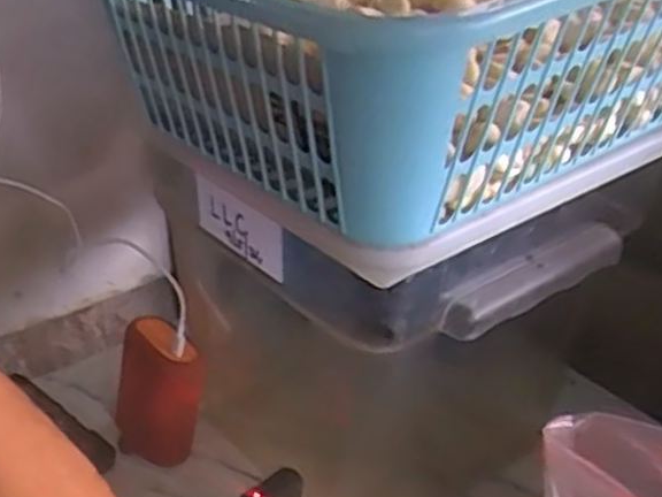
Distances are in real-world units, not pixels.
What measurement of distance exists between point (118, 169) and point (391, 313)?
0.942 metres

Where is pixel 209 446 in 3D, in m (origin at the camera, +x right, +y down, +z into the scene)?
(-0.115, 0.187, 0.725)

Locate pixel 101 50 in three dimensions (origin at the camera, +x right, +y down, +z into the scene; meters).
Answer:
(-0.370, -0.316, 1.262)

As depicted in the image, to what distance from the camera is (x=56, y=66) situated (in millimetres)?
1294

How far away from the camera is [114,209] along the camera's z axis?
52.22 inches

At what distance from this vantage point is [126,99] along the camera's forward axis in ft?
4.132

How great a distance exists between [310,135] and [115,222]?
0.995 m

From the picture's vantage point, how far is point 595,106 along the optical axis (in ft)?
1.559

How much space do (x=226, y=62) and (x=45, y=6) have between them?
3.291 feet

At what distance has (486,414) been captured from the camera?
774 mm

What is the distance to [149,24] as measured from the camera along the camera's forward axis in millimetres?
471

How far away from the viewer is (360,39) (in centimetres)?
33.1

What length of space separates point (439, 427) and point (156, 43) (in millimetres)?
463

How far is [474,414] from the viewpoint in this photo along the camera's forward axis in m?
0.777

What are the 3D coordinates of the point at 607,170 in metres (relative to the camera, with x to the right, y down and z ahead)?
(0.158, -0.043, 0.521)

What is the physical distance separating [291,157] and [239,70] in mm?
52

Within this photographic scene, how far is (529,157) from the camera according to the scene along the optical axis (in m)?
0.454
